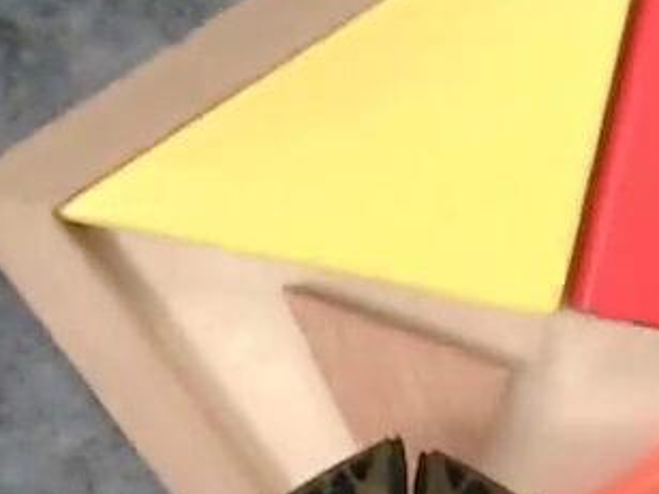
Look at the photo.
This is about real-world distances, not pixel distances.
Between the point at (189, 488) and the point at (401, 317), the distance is four centimetres.
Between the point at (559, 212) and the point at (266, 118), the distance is four centimetres.
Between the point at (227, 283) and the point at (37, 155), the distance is three centimetres.
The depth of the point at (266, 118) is thirteen centimetres.
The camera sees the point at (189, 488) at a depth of fourteen centimetres.
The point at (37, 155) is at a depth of fourteen centimetres.
